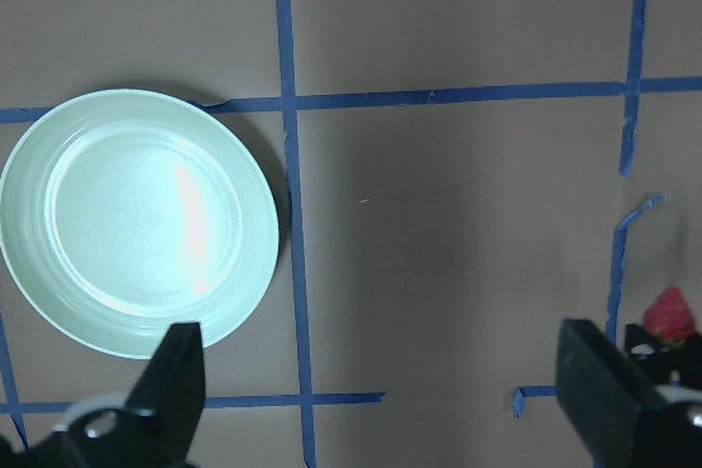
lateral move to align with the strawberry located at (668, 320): 16.9 centimeters right
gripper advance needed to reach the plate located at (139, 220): 26.6 centimeters
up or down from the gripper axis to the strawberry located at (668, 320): down
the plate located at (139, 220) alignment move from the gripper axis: 16.1 centimeters left; 3.8 centimeters down
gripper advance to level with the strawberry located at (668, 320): 16.1 centimeters
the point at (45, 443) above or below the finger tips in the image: below
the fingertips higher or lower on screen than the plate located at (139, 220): lower
